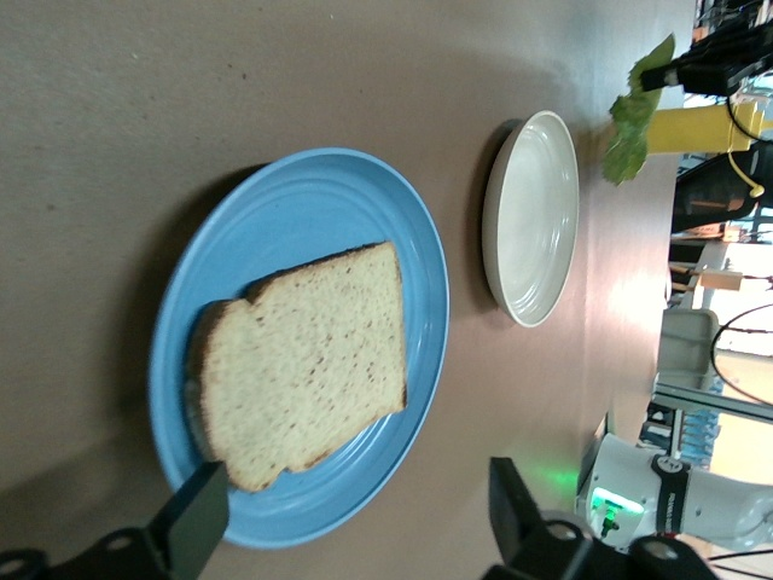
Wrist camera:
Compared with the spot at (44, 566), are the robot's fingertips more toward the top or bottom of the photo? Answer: Top.
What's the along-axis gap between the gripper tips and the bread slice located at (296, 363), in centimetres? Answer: 6.9 cm.
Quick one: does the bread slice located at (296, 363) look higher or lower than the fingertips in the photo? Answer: Higher.
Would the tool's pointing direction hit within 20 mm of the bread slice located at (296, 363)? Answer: No.
